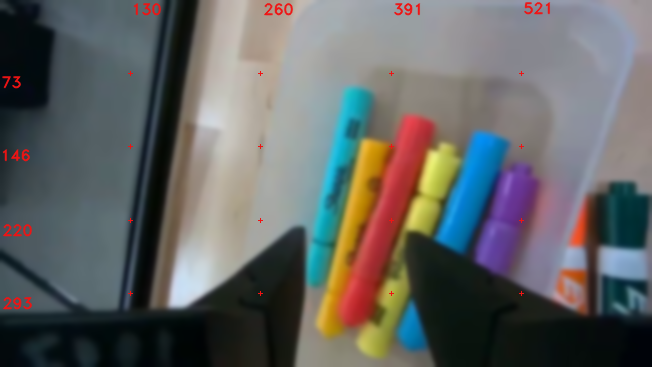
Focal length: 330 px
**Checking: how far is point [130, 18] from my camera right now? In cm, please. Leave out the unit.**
187.8

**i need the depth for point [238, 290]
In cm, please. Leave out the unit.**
6.5

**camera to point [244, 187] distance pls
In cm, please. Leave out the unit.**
25.1

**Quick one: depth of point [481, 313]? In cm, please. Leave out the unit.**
6.2

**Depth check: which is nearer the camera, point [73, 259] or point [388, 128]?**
point [388, 128]

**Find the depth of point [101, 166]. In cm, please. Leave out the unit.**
199.0

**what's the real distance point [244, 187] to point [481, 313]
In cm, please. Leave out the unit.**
21.2

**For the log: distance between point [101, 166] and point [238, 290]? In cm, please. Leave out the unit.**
236.5

